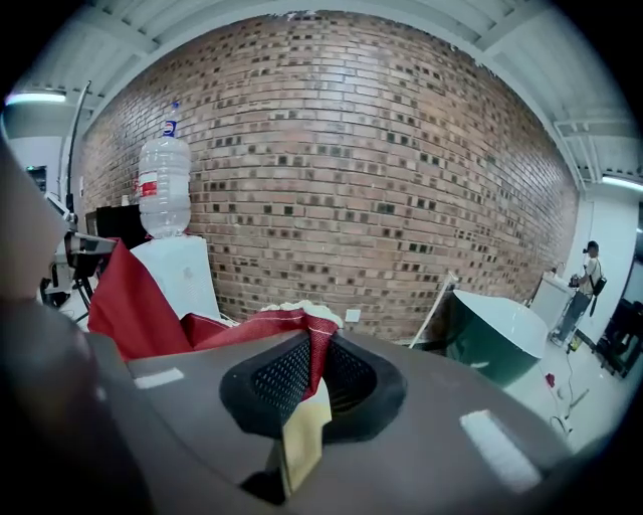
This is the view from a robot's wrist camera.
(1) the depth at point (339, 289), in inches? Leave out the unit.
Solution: 34.6
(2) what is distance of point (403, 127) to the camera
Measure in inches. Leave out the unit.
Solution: 22.7
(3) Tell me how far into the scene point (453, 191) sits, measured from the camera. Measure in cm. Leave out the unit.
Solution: 66.4
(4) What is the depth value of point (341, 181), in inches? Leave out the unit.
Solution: 27.0
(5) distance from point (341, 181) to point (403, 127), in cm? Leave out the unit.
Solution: 44.9
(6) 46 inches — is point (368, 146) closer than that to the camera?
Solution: Yes.
